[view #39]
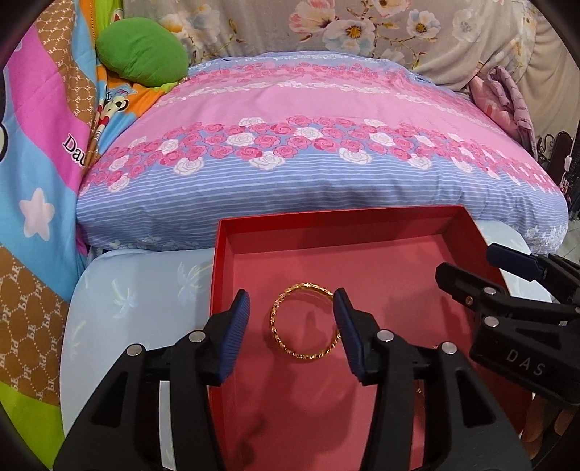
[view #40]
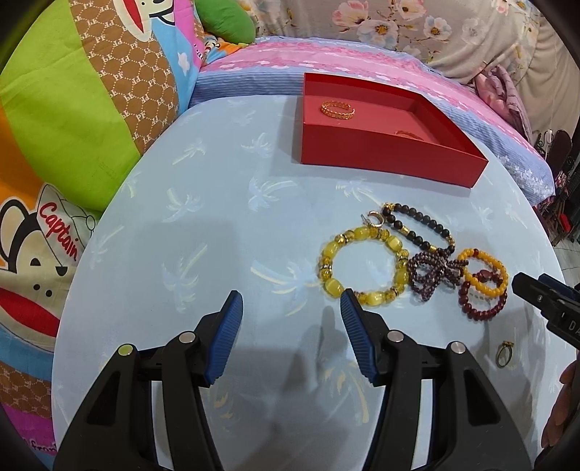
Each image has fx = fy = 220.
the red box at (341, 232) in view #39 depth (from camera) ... 0.194m
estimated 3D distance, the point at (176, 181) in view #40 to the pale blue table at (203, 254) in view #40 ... 0.104m
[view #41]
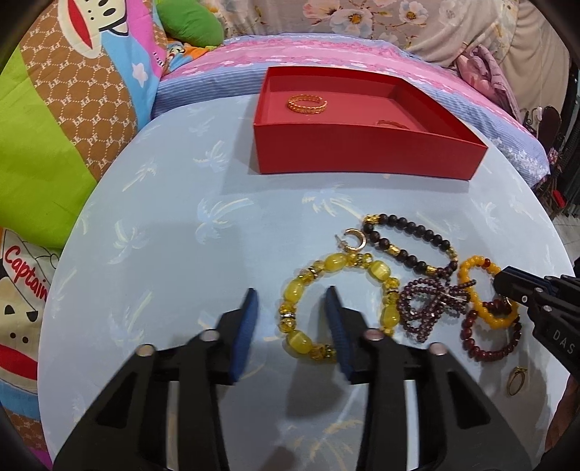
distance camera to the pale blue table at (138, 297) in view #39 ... 0.176m
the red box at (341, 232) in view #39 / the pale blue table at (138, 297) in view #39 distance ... 0.205m
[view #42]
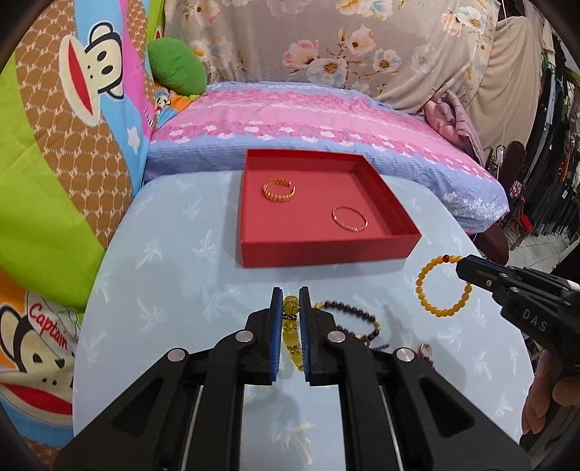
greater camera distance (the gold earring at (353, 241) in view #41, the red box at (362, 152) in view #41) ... the red box
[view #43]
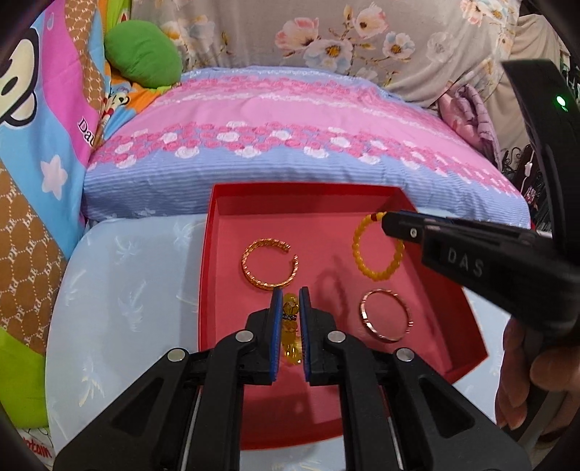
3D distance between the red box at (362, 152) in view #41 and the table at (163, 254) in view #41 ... 0.177m
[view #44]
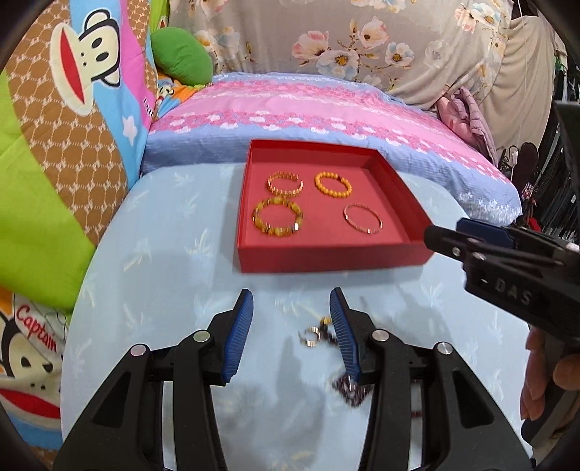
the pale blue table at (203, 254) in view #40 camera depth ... 0.164m
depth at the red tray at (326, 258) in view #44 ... 0.225m
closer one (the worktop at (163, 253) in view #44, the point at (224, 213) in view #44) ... the worktop at (163, 253) in view #44
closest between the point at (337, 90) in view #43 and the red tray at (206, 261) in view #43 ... the red tray at (206, 261) in view #43
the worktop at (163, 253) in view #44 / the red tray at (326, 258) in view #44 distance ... 0.193m
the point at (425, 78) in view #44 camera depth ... 0.824m
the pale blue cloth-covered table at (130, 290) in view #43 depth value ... 0.185m
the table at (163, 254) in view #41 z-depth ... 0.144m
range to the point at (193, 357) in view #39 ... 0.064m
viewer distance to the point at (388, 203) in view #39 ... 0.236m
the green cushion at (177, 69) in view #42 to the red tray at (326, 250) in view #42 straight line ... 0.863m
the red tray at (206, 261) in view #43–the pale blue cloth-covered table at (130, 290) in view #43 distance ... 0.104m
